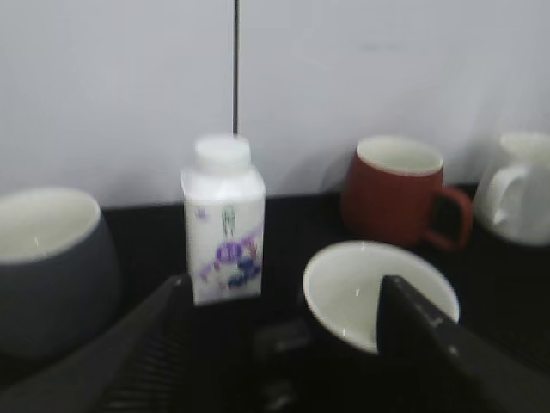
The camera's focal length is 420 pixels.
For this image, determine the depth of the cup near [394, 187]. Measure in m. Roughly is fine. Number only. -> 0.36
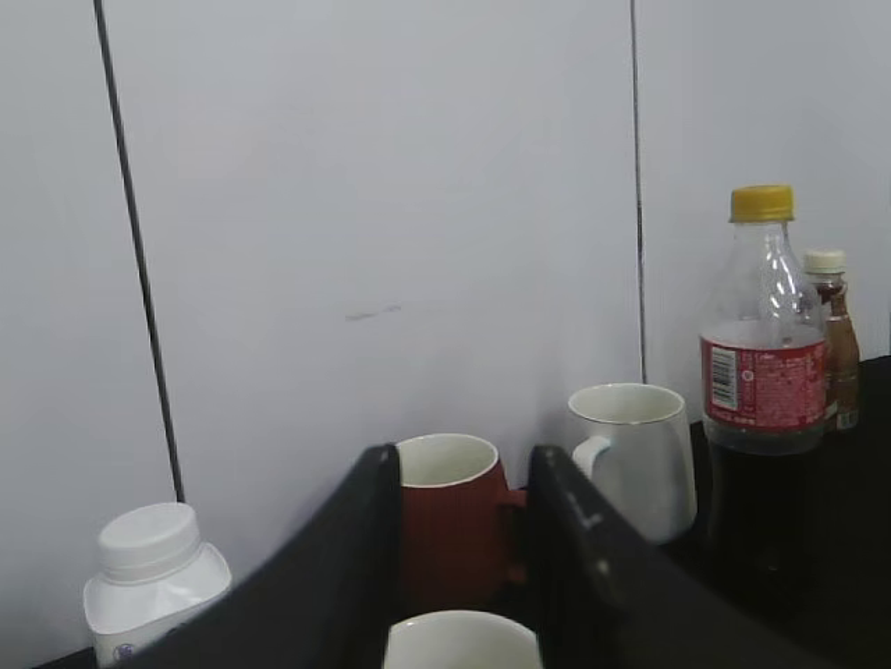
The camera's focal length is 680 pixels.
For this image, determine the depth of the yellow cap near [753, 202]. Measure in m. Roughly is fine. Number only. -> 0.36
